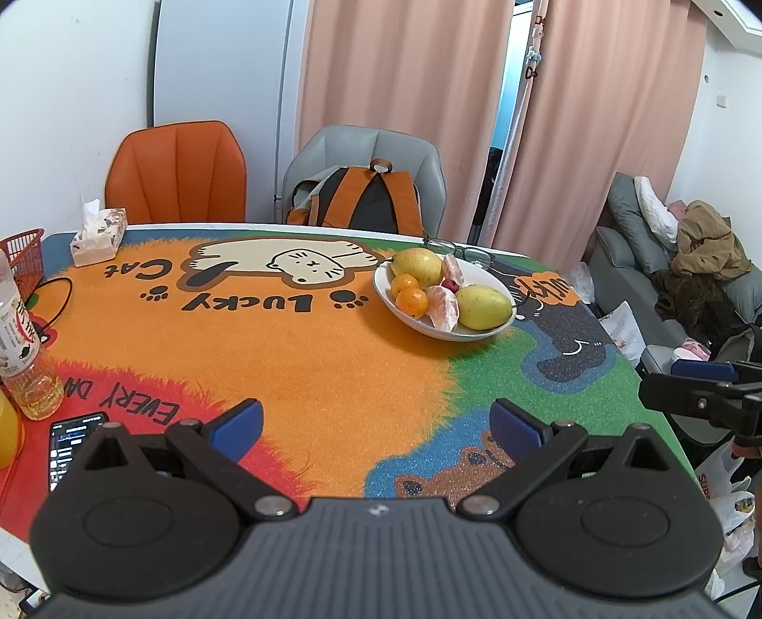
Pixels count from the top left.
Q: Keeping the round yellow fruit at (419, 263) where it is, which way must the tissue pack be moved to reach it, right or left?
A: Right
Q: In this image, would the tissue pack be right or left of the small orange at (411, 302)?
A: Left
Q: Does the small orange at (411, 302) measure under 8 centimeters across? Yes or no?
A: Yes
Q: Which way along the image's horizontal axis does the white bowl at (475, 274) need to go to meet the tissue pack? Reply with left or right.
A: Left
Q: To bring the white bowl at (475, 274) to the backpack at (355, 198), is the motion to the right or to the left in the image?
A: Left
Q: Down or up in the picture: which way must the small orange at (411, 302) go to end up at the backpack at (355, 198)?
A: Up
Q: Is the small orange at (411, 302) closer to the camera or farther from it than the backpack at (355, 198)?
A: Closer
